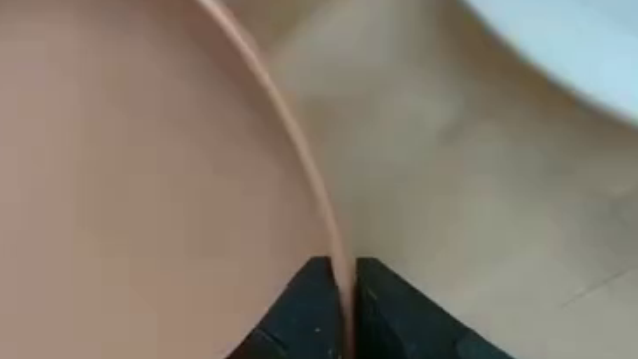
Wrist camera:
Query: The spot at pixel x=488, y=290 — depth? Report lengths in centimetres.
Result: The spot at pixel x=488, y=290 sits about 16.2 centimeters away.
Query: Q: distance between the spot at pixel x=312, y=237 and the spot at pixel x=61, y=82? Report lengths in centimetres.
Result: Straight line: 7.7 centimeters.
Query: Depth to the spot at pixel x=312, y=237, please. Report lengths in centimetres.
Result: 11.7 centimeters or so.
Query: Judge whether the spot at pixel x=443, y=147 lies more than 10 centimeters away from the camera.
Result: yes
Query: If you measured from the camera, would the spot at pixel x=560, y=149 or the spot at pixel x=190, y=216 be closer?
Result: The spot at pixel x=190, y=216 is closer.
Query: How far is the spot at pixel x=61, y=82 from me, looking through this camera? Report lengths in centimetres.
Result: That's 14.0 centimeters.
